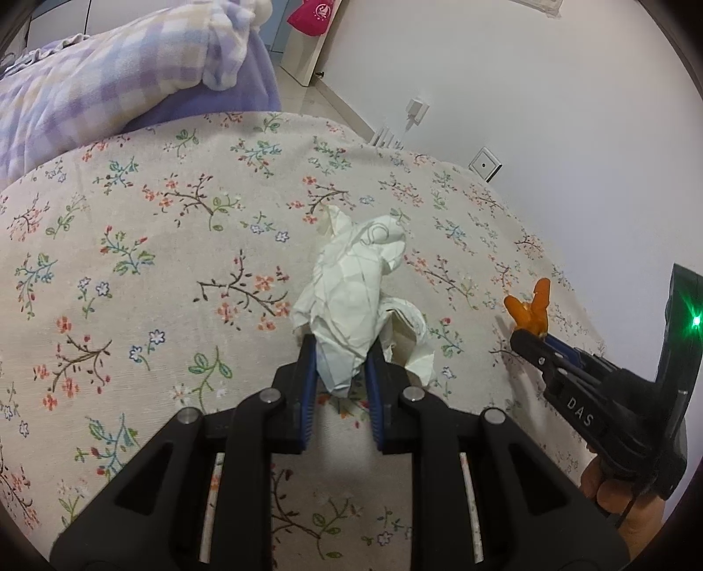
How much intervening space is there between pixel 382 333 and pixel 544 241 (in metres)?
0.639

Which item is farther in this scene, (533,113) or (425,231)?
(533,113)

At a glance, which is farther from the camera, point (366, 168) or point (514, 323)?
point (366, 168)

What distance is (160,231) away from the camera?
0.145m

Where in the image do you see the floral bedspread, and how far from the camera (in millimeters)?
(154, 264), 132 millimeters

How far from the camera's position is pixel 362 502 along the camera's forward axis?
0.096m

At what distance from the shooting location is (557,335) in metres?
0.239

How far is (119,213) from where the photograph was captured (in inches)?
5.46

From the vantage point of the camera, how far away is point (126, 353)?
9.9cm

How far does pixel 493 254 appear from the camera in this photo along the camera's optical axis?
0.279m

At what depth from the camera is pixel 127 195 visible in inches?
5.82

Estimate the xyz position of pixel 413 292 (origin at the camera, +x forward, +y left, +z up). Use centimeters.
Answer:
(19.0, -5.2, -1.2)

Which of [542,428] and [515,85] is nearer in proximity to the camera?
[542,428]

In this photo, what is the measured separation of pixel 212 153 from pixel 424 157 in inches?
10.97

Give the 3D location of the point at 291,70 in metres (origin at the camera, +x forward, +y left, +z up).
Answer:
(1.700, 0.398, 1.663)

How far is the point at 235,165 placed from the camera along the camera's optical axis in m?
0.199

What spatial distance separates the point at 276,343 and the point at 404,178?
0.809 feet

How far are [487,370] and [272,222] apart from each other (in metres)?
0.191

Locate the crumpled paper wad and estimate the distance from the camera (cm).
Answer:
[352,299], 10.4 cm
